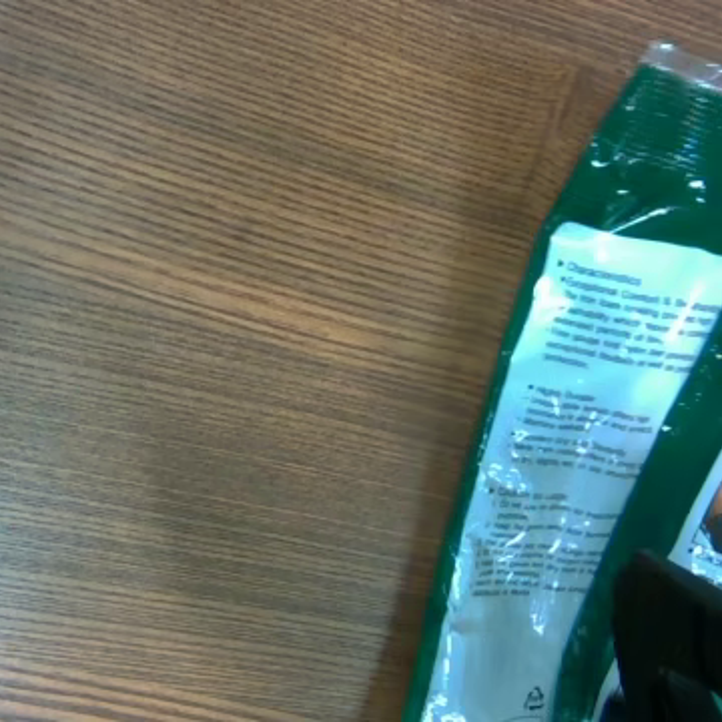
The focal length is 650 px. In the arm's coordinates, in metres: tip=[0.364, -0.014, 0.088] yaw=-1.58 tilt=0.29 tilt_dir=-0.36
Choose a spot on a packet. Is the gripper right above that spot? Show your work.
Packet: pixel (720, 199)
Spot straight below the gripper: (236, 414)
Offset right in the picture ≈ 0.137 m
Offset up in the picture ≈ 0.065 m
Picture right, in the arm's axes = (cos(yaw), sin(yaw)) = (cos(-1.58), sin(-1.58)) = (-0.009, -1.000)
Picture up, in the arm's axes = (-sin(yaw), cos(yaw)) = (1.000, -0.009)
Move = offset right · picture right + offset up · picture up = 0.137 · (-0.009, -1.000) + 0.065 · (1.000, -0.009) = (0.064, -0.138) m
Goal = tip + move = (0.364, -0.014) + (0.064, -0.138) = (0.428, -0.152) m
Length of the move = √(0.064² + (-0.138)²) = 0.152 m
Lined up (within 0.02 m)? 0.152 ≥ 0.02, so no
